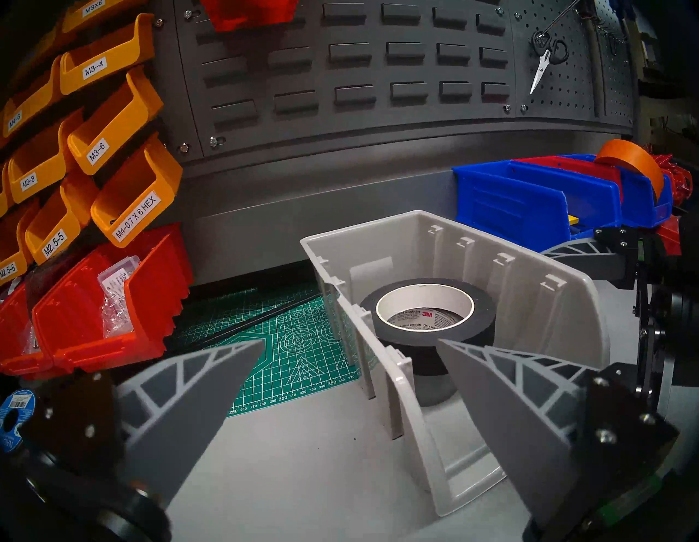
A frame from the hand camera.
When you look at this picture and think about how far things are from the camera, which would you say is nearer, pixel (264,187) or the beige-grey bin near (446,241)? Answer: the beige-grey bin near (446,241)
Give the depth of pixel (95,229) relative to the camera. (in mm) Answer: approximately 261 mm
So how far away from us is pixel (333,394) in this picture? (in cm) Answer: approximately 25.0 cm
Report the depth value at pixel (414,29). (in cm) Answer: approximately 28.7 cm
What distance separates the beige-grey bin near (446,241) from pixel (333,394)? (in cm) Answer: approximately 19.1 cm
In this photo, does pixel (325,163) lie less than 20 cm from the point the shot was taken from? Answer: no
